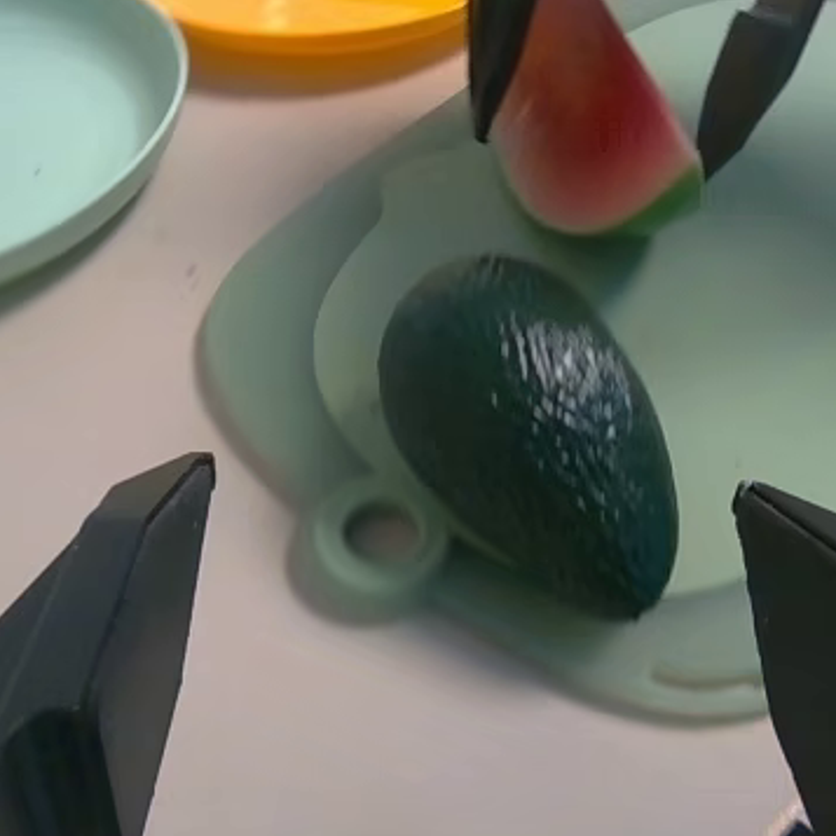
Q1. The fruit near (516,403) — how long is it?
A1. Around 8.6 centimeters, longest side.

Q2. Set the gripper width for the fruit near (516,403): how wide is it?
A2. I'd say 5.2 centimeters.

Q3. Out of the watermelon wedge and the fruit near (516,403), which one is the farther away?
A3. The watermelon wedge is deeper.

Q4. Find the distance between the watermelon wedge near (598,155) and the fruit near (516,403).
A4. About 9.5 centimeters apart.

